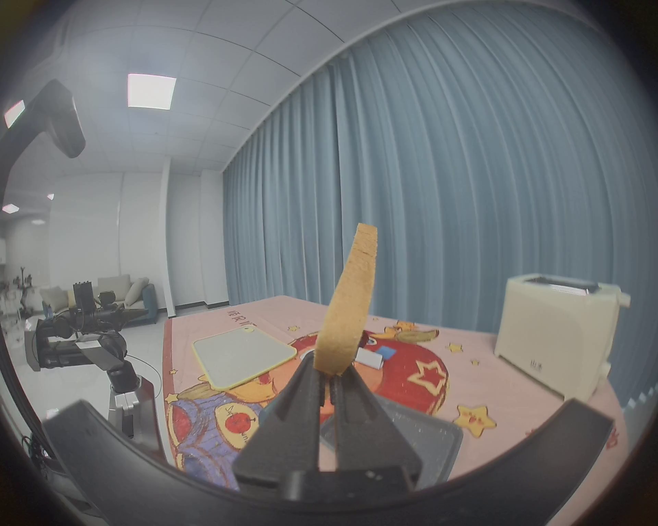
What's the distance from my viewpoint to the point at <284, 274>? The depth is 180.0 centimeters.
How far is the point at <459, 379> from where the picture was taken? About 22.6 centimeters.
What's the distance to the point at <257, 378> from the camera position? It's 28.1 centimeters away.
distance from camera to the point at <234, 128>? The point at <234, 128> sits about 204.3 centimeters away.
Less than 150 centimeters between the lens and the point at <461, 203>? Yes
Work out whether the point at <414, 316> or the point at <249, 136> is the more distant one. The point at <249, 136> lies farther out.
